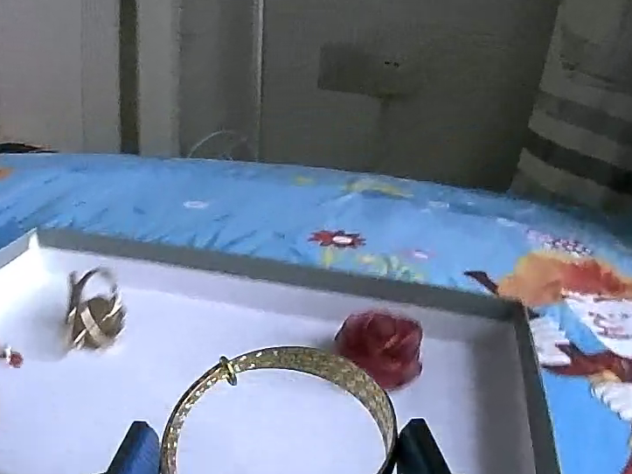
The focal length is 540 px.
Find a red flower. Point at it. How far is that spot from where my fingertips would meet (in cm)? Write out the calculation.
Where the fingertips would meet: at (283, 451), depth ~ 12.9 cm
Red flower: at (379, 342), depth ~ 24.3 cm
Forward = object depth - fingertip depth = 24.3 - 12.9 = 11.4 cm
Right of the fingertips ~ 4.5 cm
Down from the fingertips ~ -1.8 cm
Straight-line distance = sqrt(forward**2 + right**2 + down**2) = sqrt(11.4**2 + 4.5**2 + (-1.8)**2) = 12.4 cm
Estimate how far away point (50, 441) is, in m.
0.21
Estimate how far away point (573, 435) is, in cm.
22.4
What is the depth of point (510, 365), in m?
0.25
